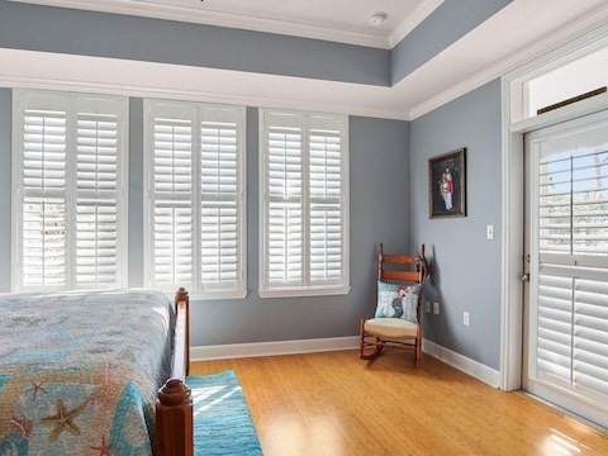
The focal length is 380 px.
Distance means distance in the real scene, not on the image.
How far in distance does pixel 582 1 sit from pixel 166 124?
304 cm

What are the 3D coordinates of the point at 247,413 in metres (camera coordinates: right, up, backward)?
(-0.37, -1.21, -2.47)

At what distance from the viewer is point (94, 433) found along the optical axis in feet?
3.28

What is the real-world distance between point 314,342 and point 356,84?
2.48 m

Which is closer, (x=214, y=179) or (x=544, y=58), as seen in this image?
(x=544, y=58)

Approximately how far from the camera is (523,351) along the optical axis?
9.81ft

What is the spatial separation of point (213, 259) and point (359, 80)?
2.06 m

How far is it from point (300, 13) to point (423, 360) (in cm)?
323

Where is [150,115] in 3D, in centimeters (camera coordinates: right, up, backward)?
(-138, 100, -333)

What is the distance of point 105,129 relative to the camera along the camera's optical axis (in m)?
3.22

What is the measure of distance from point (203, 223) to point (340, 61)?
1871 millimetres

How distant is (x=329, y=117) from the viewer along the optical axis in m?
3.87

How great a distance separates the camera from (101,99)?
3.21 m

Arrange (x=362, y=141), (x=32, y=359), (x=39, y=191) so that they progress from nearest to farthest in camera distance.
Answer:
(x=32, y=359) → (x=39, y=191) → (x=362, y=141)

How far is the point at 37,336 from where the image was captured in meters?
1.48

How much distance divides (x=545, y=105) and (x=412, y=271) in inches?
75.6

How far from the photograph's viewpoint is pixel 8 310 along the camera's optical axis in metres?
1.95

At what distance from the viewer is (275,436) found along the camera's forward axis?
2249 millimetres

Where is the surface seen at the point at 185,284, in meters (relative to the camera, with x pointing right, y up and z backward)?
(-1.09, -0.52, -3.43)

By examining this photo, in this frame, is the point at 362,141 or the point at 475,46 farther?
the point at 362,141

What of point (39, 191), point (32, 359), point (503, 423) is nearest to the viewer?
point (32, 359)

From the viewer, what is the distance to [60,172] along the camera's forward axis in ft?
10.2
